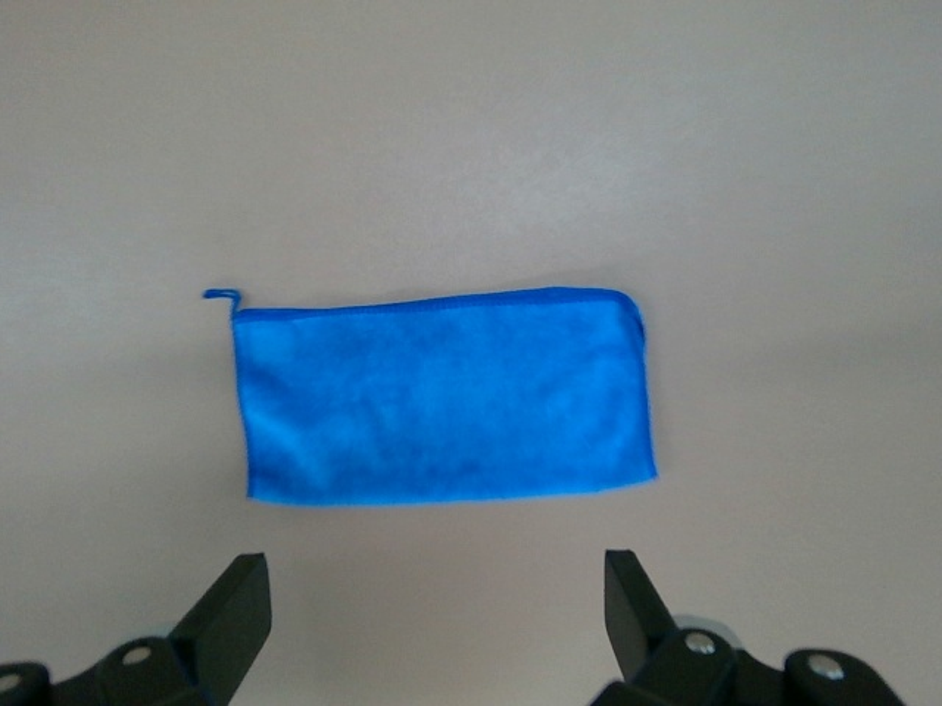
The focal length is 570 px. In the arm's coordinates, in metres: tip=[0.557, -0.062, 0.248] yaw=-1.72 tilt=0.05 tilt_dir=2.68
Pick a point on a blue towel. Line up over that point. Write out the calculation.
Blue towel: at (443, 399)
Spot straight below the gripper: (460, 384)
Error right in the picture ≈ -0.013 m
Error up in the picture ≈ -0.011 m
Picture right, in the arm's axes = (cos(yaw), sin(yaw)) = (cos(-1.72), sin(-1.72)) = (-0.149, -0.989)
Picture up, in the arm's axes = (-sin(yaw), cos(yaw)) = (0.989, -0.149)
Move = error right × picture right + error up × picture up = -0.013 × (-0.149, -0.989) + (-0.011) × (0.989, -0.149) = (-0.009, 0.014) m
Goal = tip + move = (0.557, -0.062) + (-0.009, 0.014) = (0.548, -0.048) m
Distance to move = √((-0.009)² + 0.014²) = 0.017 m
Already lined up (within 0.02 m)? 0.017 < 0.02, so yes
